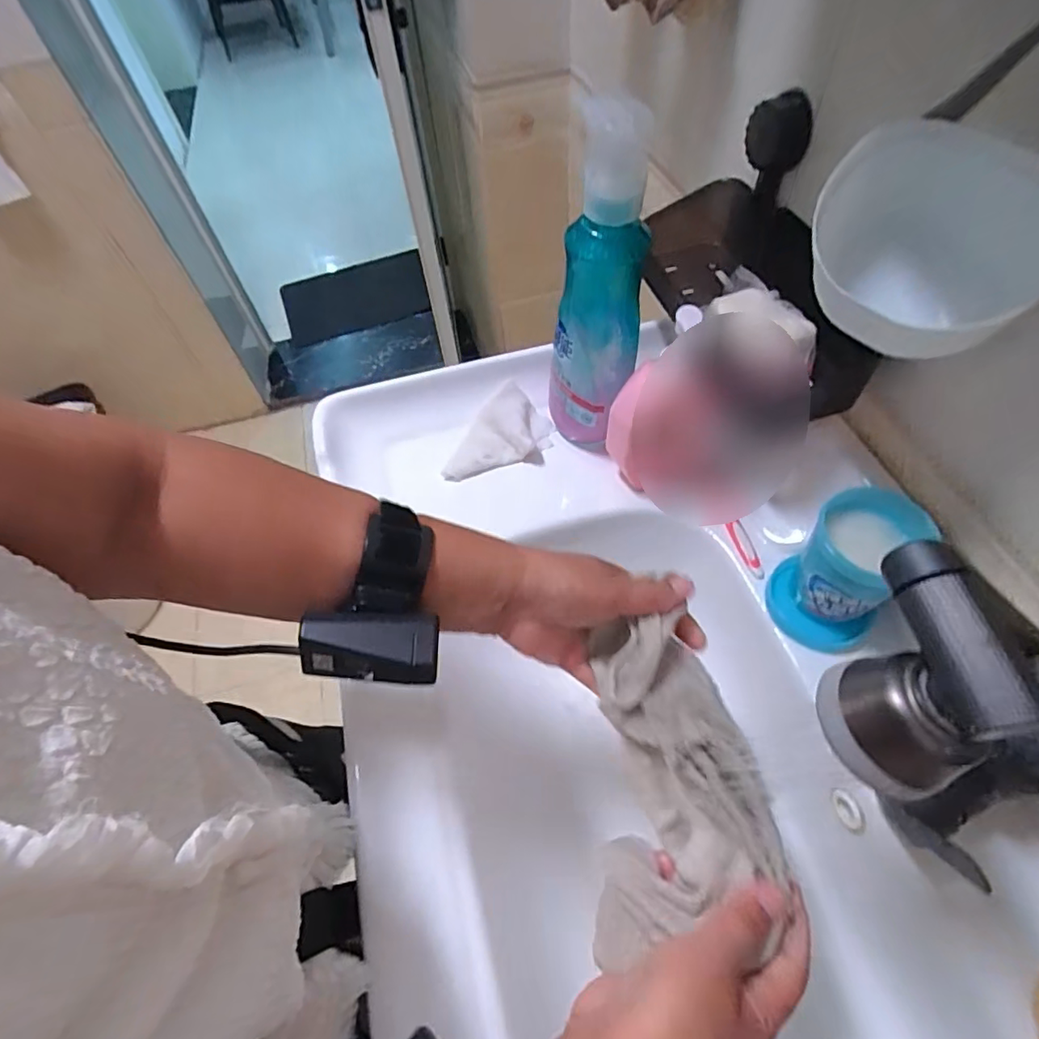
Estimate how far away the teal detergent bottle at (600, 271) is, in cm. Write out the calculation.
Edges: (622, 97), (584, 448)
Physical span ≈ 30.9 cm
Span in pixels = √((622 - 584)² + (448 - 97)²) = 353 px
Focal length ≈ 550 px
Depth = focal length × physical span / span in pixels = 550 × 30.9 / 353 = 48.1 cm
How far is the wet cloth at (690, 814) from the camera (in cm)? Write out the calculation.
Edges: (674, 612), (679, 935)
Physical span ≈ 19.0 cm
Span in pixels = √((679 - 674)² + (935 - 612)²) = 323 px
Depth = focal length × physical span / span in pixels = 550 × 19.0 / 323 = 32.4 cm
